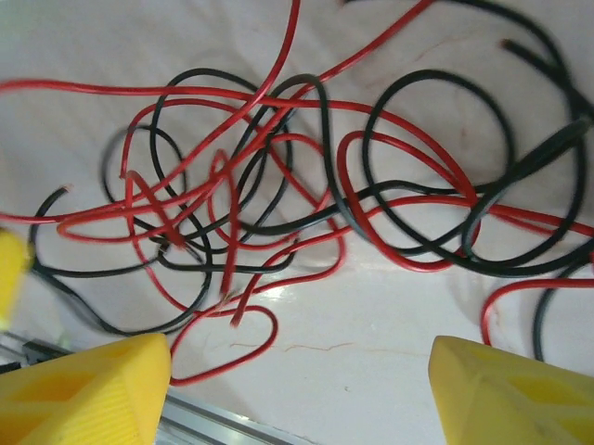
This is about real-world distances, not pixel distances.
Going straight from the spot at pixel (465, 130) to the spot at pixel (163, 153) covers seventeen centimetres.
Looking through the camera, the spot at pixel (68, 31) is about twenty-four centimetres away.
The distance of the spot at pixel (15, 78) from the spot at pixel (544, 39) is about thirty-six centimetres.
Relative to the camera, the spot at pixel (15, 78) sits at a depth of twenty-nine centimetres.
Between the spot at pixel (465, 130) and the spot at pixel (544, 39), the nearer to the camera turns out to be the spot at pixel (544, 39).
